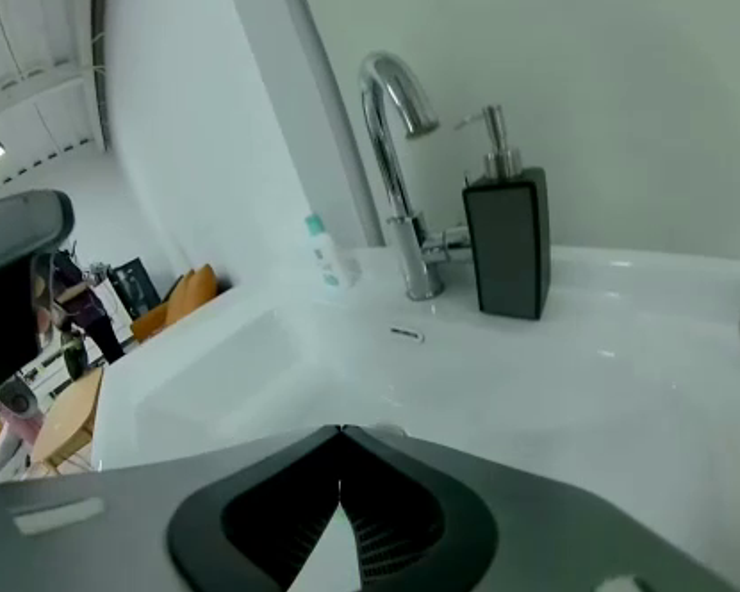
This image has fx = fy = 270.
Operator: the depth at the point at (x=236, y=65)?
(A) 0.424m (B) 0.167m (C) 0.266m
Robot: A
Operator: Give the 3D distance separating the point at (x=373, y=116) and the point at (x=236, y=65).
(A) 0.258m (B) 0.146m (C) 0.455m (D) 0.804m
Robot: C
Operator: distance camera the point at (x=373, y=116)
(A) 0.240m (B) 0.114m
Robot: A
Operator: What's the distance from my viewpoint to the point at (x=482, y=371)?
(A) 0.111m (B) 0.274m (C) 0.431m (D) 0.174m
Robot: B
Operator: How much distance separates the camera from the point at (x=136, y=168)?
(A) 1.044m (B) 1.651m
Robot: B
